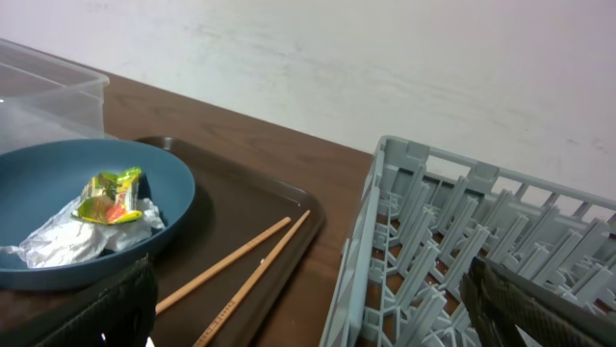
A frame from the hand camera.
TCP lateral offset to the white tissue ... left by 19.5 centimeters
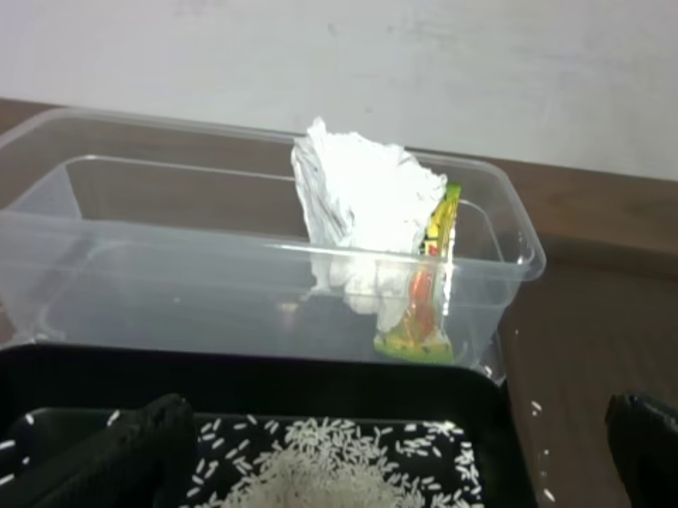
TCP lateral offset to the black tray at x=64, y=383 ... left by 17.6 centimeters
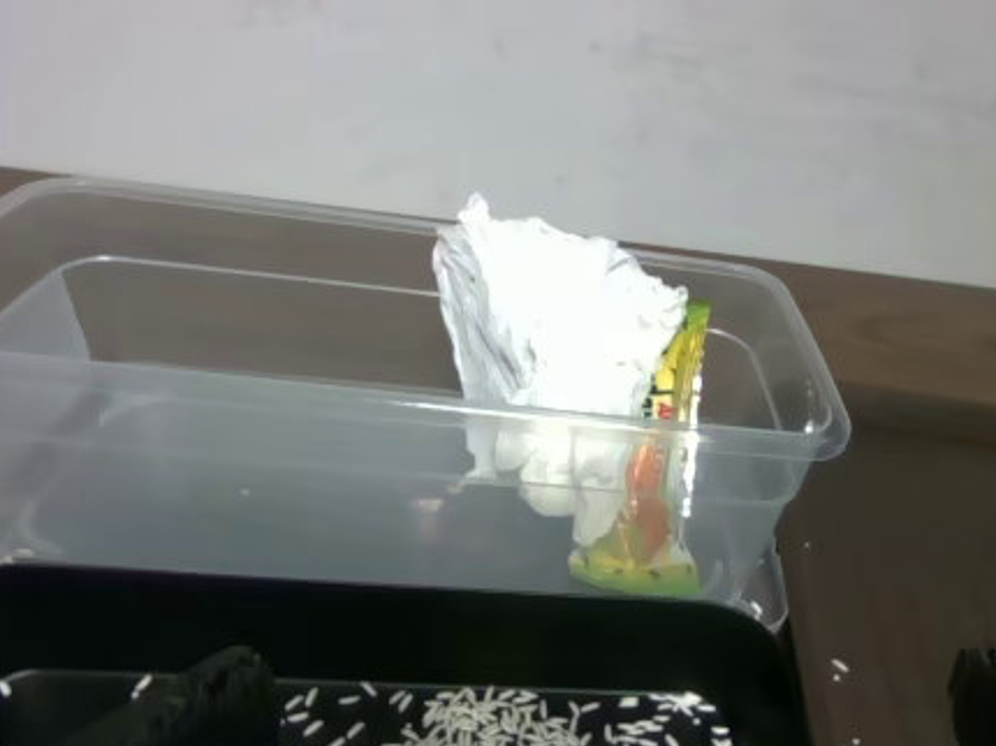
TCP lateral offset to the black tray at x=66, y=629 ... left by 17.5 centimeters
